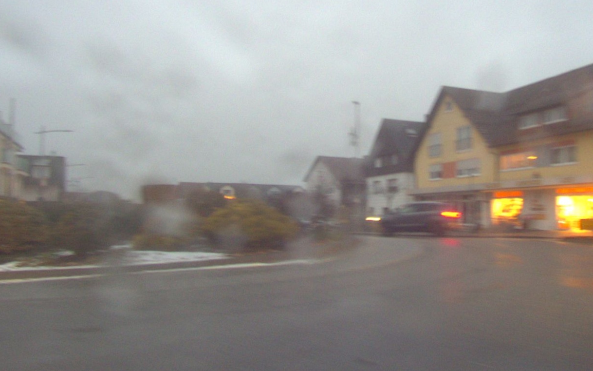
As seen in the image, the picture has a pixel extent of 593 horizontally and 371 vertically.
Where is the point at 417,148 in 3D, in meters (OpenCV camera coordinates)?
(11.82, -3.49, 46.21)

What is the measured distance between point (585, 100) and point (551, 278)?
27236mm

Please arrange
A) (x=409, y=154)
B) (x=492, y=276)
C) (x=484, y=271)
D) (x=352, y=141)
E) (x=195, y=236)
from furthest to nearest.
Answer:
(x=409, y=154), (x=352, y=141), (x=195, y=236), (x=484, y=271), (x=492, y=276)

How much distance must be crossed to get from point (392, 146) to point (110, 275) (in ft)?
151

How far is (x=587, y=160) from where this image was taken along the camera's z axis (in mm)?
28494

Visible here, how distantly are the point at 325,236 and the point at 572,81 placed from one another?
2958 centimetres

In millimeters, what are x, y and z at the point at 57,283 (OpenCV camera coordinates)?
(-4326, 1747, 9183)

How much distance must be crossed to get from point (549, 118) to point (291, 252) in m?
27.6

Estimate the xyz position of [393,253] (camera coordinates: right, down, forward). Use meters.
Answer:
(2.63, 1.78, 12.87)

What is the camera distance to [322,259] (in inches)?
455

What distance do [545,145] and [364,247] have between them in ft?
76.2

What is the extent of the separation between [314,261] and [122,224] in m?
6.68

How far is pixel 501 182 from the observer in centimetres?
3538

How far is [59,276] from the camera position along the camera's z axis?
9.86m

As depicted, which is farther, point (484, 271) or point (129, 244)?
point (129, 244)

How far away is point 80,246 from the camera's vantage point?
424 inches

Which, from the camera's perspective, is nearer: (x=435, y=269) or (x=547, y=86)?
(x=435, y=269)

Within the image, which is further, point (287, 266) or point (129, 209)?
point (129, 209)

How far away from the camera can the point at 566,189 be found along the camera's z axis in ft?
98.4

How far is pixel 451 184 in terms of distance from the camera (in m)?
41.5

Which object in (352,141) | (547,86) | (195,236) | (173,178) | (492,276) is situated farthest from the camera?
(547,86)

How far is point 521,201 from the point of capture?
1316 inches

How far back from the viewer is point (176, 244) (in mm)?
11892
